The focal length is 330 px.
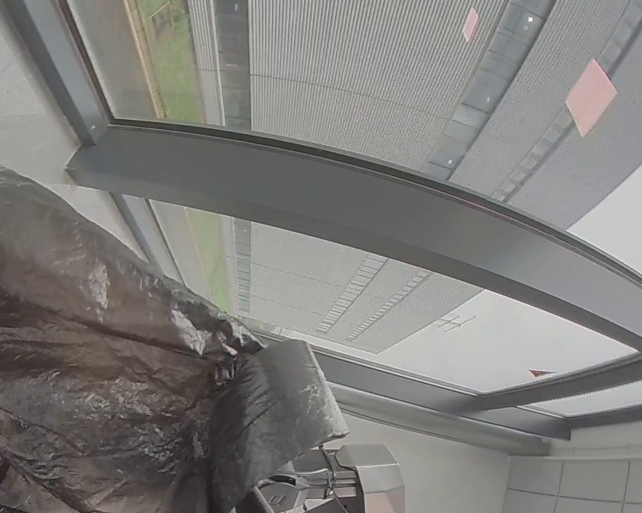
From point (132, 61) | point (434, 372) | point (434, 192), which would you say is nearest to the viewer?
point (132, 61)

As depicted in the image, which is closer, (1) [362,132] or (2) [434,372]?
(1) [362,132]

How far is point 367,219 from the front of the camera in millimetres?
628

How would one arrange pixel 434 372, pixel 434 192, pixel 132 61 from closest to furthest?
pixel 132 61 < pixel 434 192 < pixel 434 372

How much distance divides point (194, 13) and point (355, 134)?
1.177 ft

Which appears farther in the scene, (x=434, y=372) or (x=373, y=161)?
(x=434, y=372)

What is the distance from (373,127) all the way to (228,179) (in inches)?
11.49

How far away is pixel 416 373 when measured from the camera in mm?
1968

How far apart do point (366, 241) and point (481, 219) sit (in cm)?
25.7

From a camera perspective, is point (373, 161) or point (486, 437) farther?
point (486, 437)

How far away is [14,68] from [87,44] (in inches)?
6.11

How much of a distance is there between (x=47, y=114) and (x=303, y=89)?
1.638ft

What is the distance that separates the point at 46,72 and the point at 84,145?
0.659 ft

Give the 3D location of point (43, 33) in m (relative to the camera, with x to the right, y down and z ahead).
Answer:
(-0.424, -0.409, 0.366)

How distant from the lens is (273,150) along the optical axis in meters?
0.665

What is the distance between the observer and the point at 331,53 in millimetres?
503

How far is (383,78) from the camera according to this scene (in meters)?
0.530

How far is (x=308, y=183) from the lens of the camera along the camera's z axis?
640 mm

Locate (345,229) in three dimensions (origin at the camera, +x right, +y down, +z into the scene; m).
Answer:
(0.045, -0.049, 0.624)

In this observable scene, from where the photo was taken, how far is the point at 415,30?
1.477ft

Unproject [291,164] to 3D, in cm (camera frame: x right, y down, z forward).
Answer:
(-5.3, -18.4, 65.5)

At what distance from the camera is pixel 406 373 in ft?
6.571

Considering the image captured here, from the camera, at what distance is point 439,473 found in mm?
2402
